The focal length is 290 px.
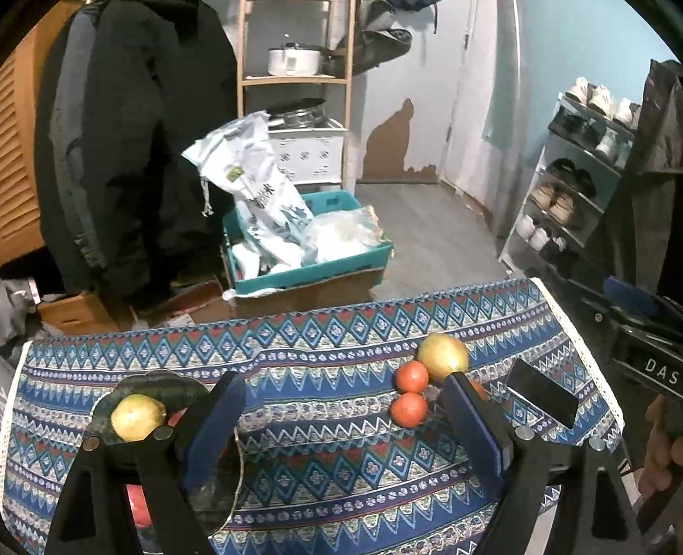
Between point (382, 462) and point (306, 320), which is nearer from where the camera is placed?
point (382, 462)

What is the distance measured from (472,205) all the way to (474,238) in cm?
40.3

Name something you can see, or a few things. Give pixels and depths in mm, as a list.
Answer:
- dark bowl (160,389): 305 mm

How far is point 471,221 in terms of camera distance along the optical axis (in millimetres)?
1534

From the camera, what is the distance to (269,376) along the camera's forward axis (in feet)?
1.113

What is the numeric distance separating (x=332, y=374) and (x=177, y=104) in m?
0.580

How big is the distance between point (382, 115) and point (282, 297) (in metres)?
1.383

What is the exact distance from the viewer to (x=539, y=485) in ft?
0.142

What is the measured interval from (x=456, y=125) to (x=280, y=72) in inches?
55.13

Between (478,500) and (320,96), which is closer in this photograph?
(478,500)

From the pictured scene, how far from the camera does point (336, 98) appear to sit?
912mm

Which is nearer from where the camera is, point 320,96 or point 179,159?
point 179,159

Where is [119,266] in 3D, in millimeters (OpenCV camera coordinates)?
(-466, -32, 462)

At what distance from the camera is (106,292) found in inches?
25.51

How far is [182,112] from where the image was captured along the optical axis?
1.437 ft

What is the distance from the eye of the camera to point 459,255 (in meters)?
1.263

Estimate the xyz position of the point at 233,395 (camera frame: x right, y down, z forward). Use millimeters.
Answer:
(-41, 44, 94)

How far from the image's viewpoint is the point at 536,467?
50mm
